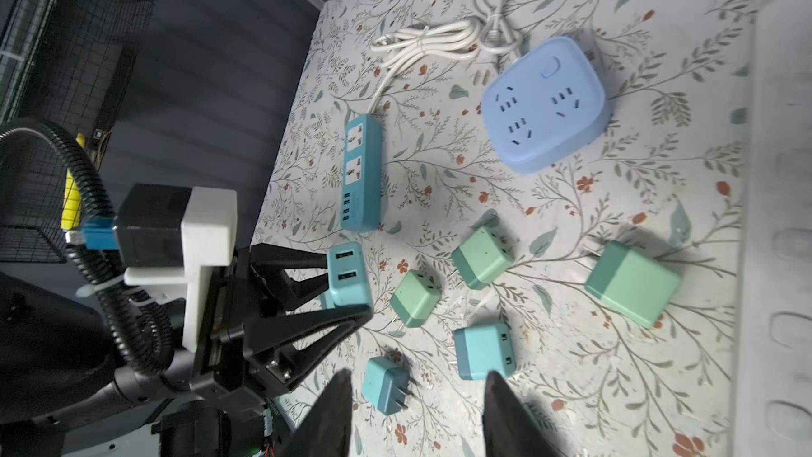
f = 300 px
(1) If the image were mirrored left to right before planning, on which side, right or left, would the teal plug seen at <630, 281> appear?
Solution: Left
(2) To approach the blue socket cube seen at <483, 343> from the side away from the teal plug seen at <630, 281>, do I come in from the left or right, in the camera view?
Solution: Left
